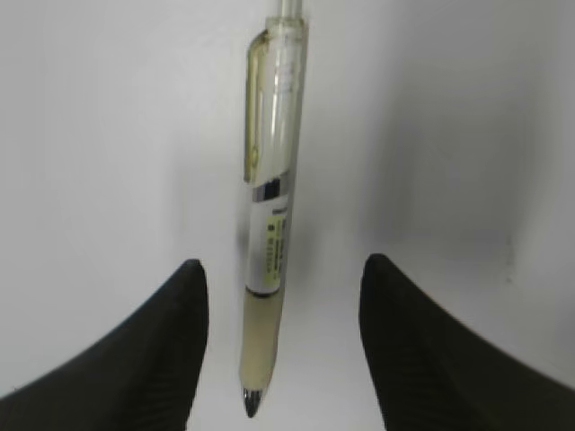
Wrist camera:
Give the lateral move that would center the gripper on the pen at x=268, y=239.
left 5 mm
